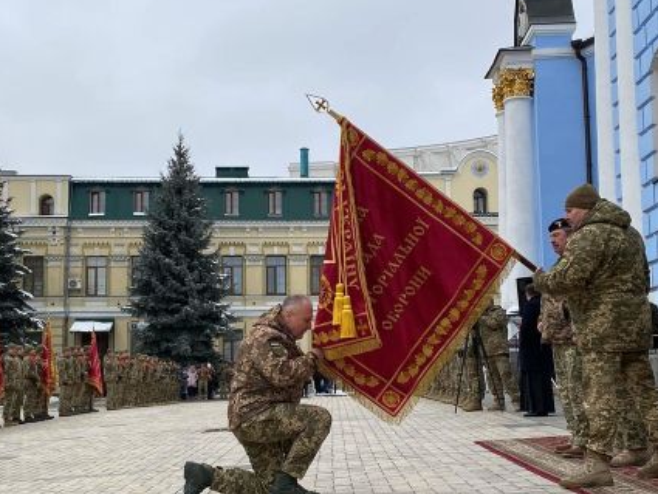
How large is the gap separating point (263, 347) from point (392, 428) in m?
7.39

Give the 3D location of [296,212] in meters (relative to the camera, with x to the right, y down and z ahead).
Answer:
(-1.74, -1.81, 50.49)

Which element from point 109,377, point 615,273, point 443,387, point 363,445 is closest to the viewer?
point 615,273

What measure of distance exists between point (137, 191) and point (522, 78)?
30.2 meters

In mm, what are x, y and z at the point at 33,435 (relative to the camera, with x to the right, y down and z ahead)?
(-5192, 3316, 16398)

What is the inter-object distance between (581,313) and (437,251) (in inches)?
45.0

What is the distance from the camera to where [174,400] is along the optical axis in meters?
35.8

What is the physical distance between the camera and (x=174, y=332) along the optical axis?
3848cm

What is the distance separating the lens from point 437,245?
7.10m

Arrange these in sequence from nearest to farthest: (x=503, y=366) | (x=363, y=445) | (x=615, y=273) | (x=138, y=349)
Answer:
1. (x=615, y=273)
2. (x=363, y=445)
3. (x=503, y=366)
4. (x=138, y=349)

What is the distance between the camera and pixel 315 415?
6254 mm

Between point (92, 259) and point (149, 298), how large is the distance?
40.6 feet

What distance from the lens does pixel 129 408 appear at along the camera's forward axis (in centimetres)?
2941

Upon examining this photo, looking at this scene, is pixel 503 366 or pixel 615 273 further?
pixel 503 366

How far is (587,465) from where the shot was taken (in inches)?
251

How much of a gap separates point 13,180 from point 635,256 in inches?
1840

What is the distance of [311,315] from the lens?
6440mm

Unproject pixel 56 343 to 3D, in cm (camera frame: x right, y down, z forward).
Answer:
(-1391, 490, 4780)

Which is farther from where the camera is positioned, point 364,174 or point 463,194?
point 463,194

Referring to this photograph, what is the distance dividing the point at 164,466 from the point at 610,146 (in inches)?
472

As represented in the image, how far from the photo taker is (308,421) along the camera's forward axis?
245 inches

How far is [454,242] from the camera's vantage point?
7122 mm

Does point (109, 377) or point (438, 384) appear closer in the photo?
point (438, 384)
